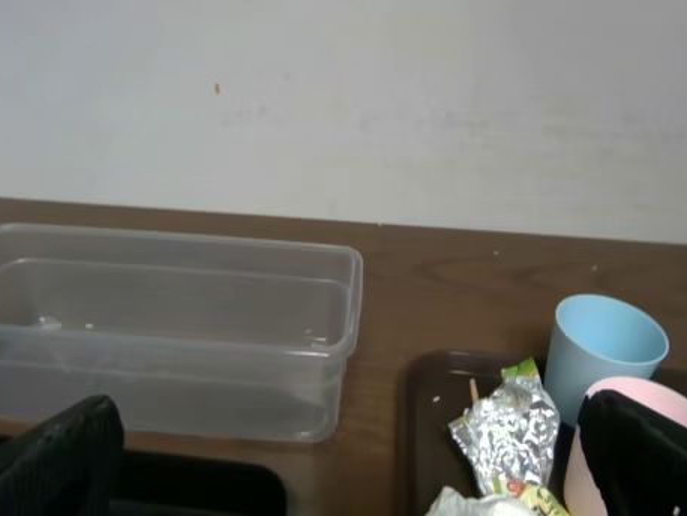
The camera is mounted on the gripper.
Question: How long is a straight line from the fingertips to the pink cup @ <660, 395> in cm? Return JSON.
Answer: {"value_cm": 28.3}

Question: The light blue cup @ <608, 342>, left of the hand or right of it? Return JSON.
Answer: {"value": "right"}

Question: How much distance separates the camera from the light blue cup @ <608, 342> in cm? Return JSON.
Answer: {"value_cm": 38.2}

